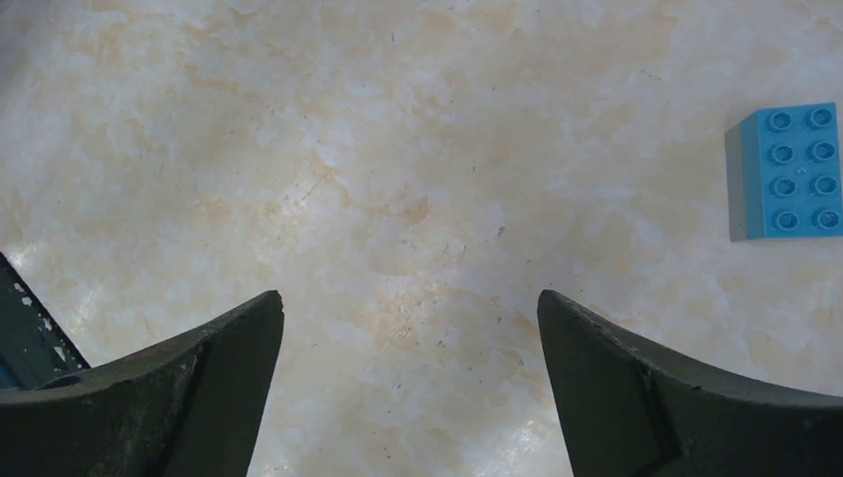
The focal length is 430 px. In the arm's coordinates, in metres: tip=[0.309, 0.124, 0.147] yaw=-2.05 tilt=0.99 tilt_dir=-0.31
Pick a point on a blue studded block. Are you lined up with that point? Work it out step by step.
Blue studded block: pixel (785, 172)
Going straight down, the gripper lands at: (464, 294)
Offset right in the picture: about 0.162 m
Offset up in the picture: about 0.059 m
Picture right, in the arm's axes = (cos(yaw), sin(yaw)) = (cos(-2.05), sin(-2.05)) = (-0.461, -0.887)
Picture up, in the arm's axes = (-sin(yaw), cos(yaw)) = (0.887, -0.461)
Move = offset right * picture right + offset up * picture up = 0.162 * (-0.461, -0.887) + 0.059 * (0.887, -0.461) = (-0.022, -0.171) m
Goal = tip + move = (0.309, 0.124) + (-0.022, -0.171) = (0.287, -0.047) m
Length of the move = sqrt((-0.022)^2 + (-0.171)^2) = 0.172 m
Lined up (within 0.02 m)? 0.172 >= 0.02, so no
